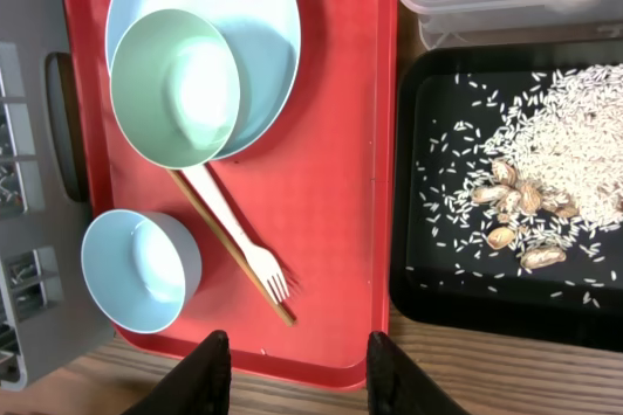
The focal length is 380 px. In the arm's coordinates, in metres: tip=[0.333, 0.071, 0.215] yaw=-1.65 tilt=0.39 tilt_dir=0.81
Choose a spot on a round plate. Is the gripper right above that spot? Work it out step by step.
Round plate: pixel (258, 23)
Where the gripper would land: (382, 205)
Offset right in the picture ≈ -0.104 m
Offset up in the picture ≈ 0.141 m
Picture right, in the arm's axes = (cos(yaw), sin(yaw)) = (cos(-1.65), sin(-1.65)) = (-0.079, -0.997)
Picture up, in the arm's axes = (-sin(yaw), cos(yaw)) = (0.997, -0.079)
Move = offset right × picture right + offset up × picture up = -0.104 × (-0.079, -0.997) + 0.141 × (0.997, -0.079) = (0.149, 0.093) m
New position = tip + move = (0.333, 0.071) + (0.149, 0.093) = (0.482, 0.164) m
Distance to move = √(0.149² + 0.093²) = 0.176 m
Lined up (within 0.02 m)? 0.176 ≥ 0.02, so no
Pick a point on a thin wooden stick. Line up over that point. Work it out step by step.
Thin wooden stick: pixel (196, 199)
Where the gripper would land: (382, 205)
Offset right in the picture ≈ -0.172 m
Offset up in the picture ≈ -0.006 m
Picture right, in the arm's axes = (cos(yaw), sin(yaw)) = (cos(-1.65), sin(-1.65)) = (-0.079, -0.997)
Picture up, in the arm's axes = (-sin(yaw), cos(yaw)) = (0.997, -0.079)
Move = offset right × picture right + offset up × picture up = -0.172 × (-0.079, -0.997) + (-0.006) × (0.997, -0.079) = (0.008, 0.172) m
New position = tip + move = (0.333, 0.071) + (0.008, 0.172) = (0.341, 0.243) m
Distance to move = √(0.008² + 0.172²) = 0.172 m
Already lined up (within 0.02 m)? 0.172 ≥ 0.02, so no
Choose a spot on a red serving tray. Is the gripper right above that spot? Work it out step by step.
Red serving tray: pixel (307, 182)
Where the gripper would land: (382, 205)
Offset right in the picture ≈ -0.064 m
Offset up in the picture ≈ 0.014 m
Picture right, in the arm's axes = (cos(yaw), sin(yaw)) = (cos(-1.65), sin(-1.65)) = (-0.079, -0.997)
Picture up, in the arm's axes = (-sin(yaw), cos(yaw)) = (0.997, -0.079)
Move = offset right × picture right + offset up × picture up = -0.064 × (-0.079, -0.997) + 0.014 × (0.997, -0.079) = (0.019, 0.063) m
New position = tip + move = (0.333, 0.071) + (0.019, 0.063) = (0.352, 0.134) m
Distance to move = √(0.019² + 0.063²) = 0.066 m
Lined up (within 0.02 m)? 0.066 ≥ 0.02, so no
